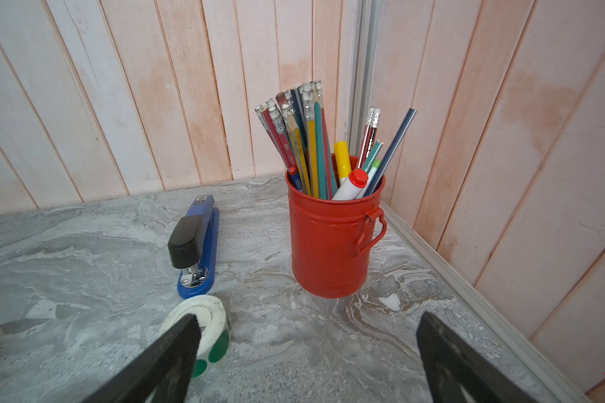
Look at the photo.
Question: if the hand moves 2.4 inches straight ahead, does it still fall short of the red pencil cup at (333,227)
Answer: Yes.

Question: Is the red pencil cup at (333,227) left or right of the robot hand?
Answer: Right.

